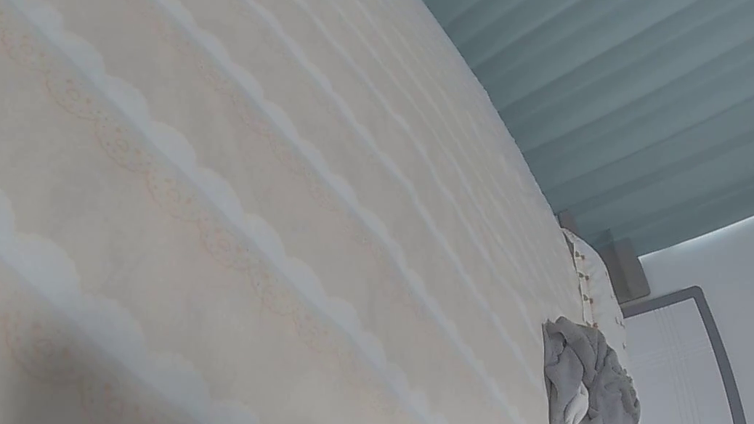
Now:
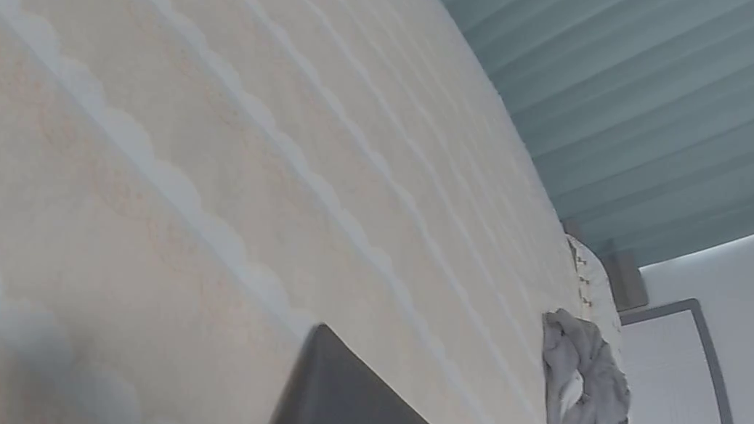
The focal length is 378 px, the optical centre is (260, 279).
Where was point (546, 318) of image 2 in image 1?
[546, 329]
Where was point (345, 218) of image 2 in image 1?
[291, 268]
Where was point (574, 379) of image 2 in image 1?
[580, 394]
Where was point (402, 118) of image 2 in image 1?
[371, 128]
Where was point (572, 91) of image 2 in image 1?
[560, 80]
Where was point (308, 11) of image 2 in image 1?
[250, 13]
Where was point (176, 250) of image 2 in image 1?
[41, 354]
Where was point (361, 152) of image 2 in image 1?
[315, 178]
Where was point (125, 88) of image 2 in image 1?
out of view
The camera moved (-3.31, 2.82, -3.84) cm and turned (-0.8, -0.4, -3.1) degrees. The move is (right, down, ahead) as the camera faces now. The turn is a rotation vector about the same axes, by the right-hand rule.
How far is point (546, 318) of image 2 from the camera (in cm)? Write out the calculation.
Match in image 1: (546, 329)
Lens distortion: too large to triangulate
Depth by eye ≈ 50.3 cm
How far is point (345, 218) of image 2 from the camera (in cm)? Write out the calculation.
Match in image 1: (291, 268)
Lens distortion: small
With the camera's turn undone = (291, 268) rotated by (0.8, 0.4, 3.1) degrees = (294, 264)
Shift in x = 294 - 345 = -51 px
Pixels from centre = 294 - 260 = 34 px
Depth = (focal length * move right - pixels from centre * move ahead) / shift = (378 * (-3.31) - 34 * (-3.84)) / (-51) = (-1251.18 - (-130.56)) / (-51) = -1120.62 / (-51) = 22.0 cm
